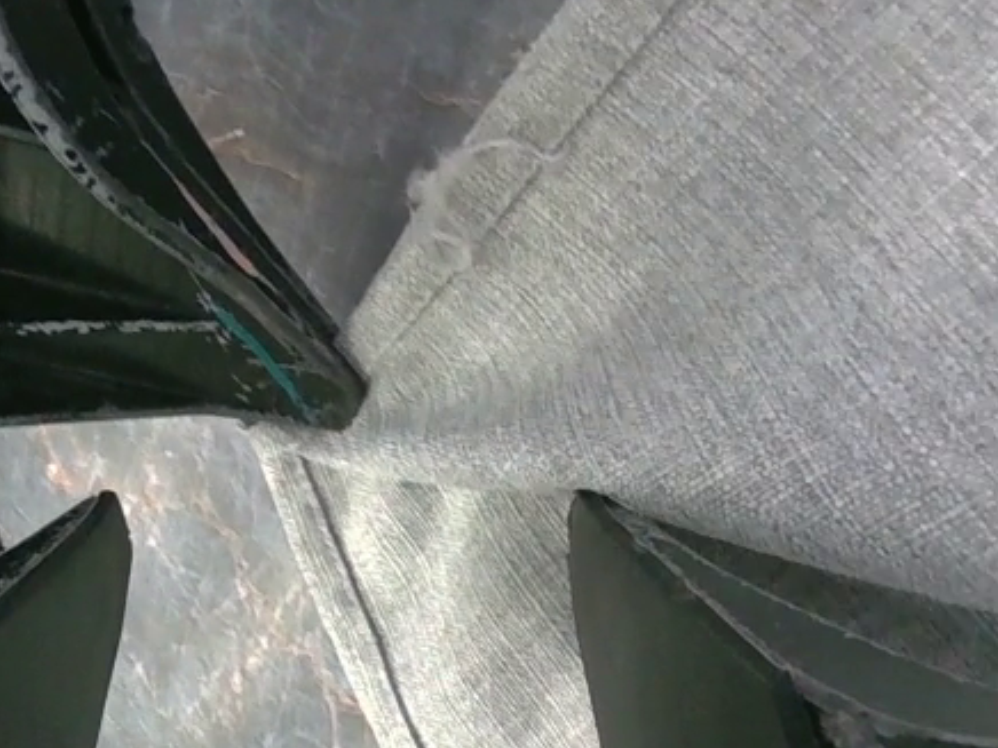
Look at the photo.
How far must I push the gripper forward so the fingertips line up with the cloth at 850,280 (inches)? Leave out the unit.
0.5
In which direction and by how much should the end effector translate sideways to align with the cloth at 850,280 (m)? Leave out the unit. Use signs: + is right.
0.066
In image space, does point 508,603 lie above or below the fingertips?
below
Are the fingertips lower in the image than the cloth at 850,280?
yes
